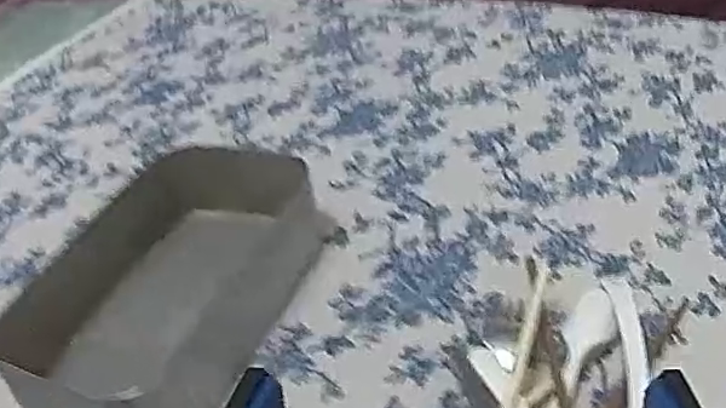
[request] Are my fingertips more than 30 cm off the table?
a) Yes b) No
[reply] b
